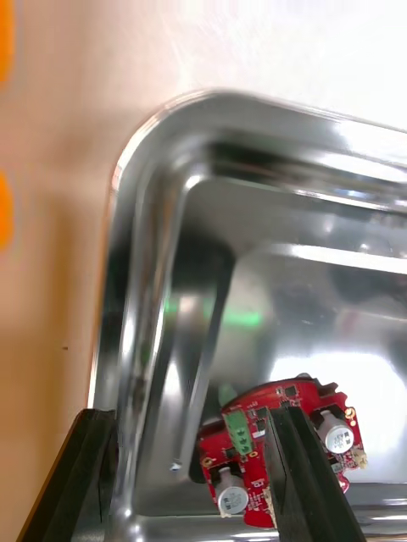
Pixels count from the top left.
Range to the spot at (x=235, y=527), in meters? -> Estimated at 0.211 m.
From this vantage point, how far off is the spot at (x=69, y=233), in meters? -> I'd estimate 0.144 m.
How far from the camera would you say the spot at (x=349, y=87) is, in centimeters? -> Somewhere near 14.1 cm.
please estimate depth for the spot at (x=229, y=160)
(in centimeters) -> Somewhere near 13.8 cm.
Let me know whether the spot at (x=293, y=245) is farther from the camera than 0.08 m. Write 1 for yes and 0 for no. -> 1
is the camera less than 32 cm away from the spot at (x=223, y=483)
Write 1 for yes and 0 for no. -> 1
